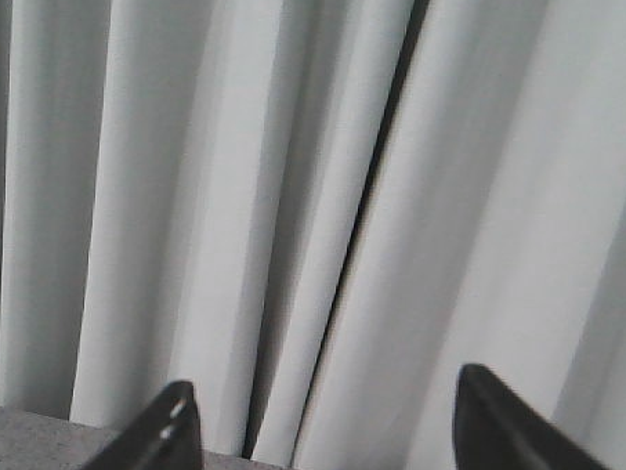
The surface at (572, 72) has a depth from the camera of 58.7 cm.
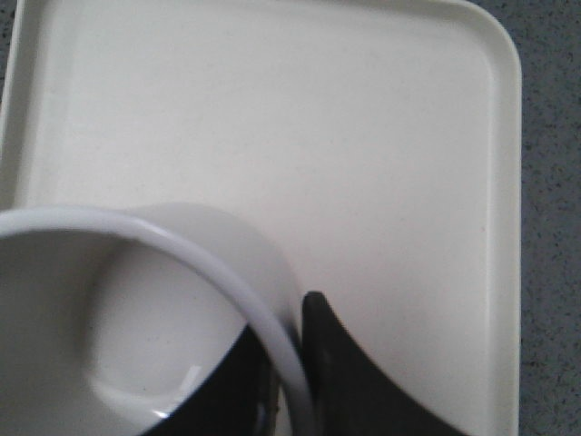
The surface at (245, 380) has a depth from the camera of 7.6 cm.
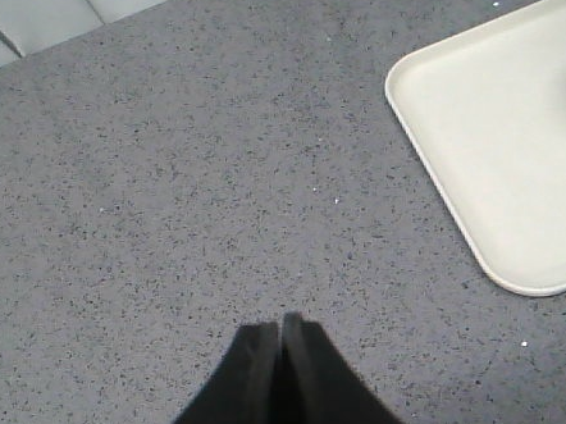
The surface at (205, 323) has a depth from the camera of 42.3 cm.
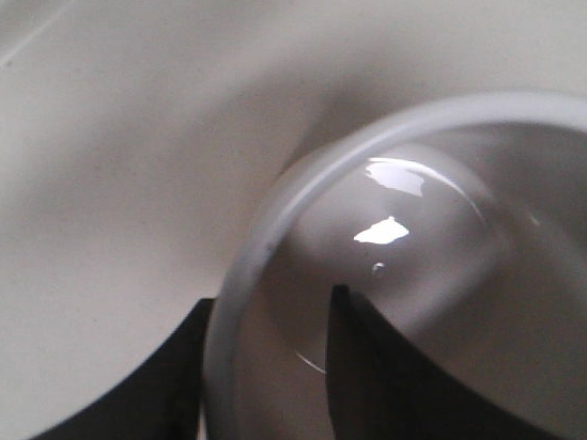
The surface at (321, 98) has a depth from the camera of 16.5 cm.
